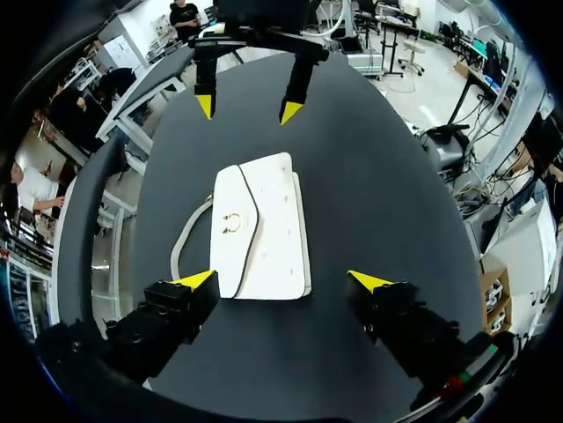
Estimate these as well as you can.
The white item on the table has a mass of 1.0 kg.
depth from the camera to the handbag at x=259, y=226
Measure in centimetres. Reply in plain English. The depth is 24.2 centimetres.
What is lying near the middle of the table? A white purse with a strap
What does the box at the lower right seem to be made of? Cardboard
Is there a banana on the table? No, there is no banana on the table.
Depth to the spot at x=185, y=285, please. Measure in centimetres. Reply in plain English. The spot at x=185, y=285 sits about 8.2 centimetres away.
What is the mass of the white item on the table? 1.0 kg
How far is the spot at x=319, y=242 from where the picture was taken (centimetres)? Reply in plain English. Depth: 27.4 centimetres.
